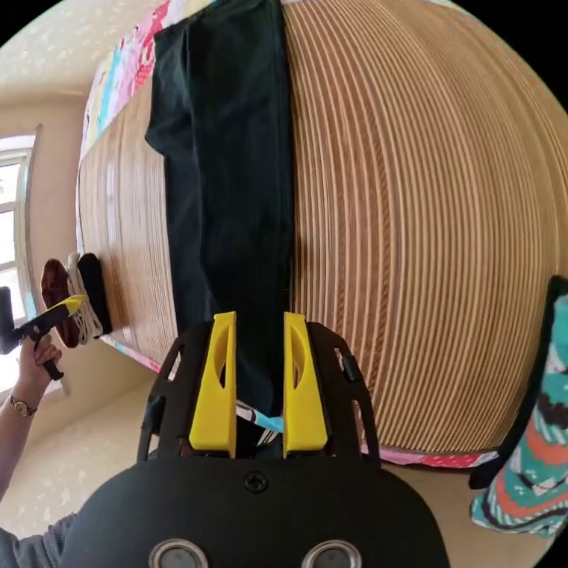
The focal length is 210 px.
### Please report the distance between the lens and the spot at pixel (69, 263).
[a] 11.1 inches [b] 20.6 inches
[a] 11.1 inches

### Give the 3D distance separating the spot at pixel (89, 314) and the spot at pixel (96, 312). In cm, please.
1.7 centimetres

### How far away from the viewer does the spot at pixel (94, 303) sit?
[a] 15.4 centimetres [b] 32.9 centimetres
[b] 32.9 centimetres

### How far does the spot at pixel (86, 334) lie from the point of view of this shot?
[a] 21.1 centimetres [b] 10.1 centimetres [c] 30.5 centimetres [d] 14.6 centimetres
[c] 30.5 centimetres

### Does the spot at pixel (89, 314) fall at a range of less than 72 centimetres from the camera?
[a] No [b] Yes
[b] Yes

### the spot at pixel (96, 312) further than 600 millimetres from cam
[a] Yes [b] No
[b] No

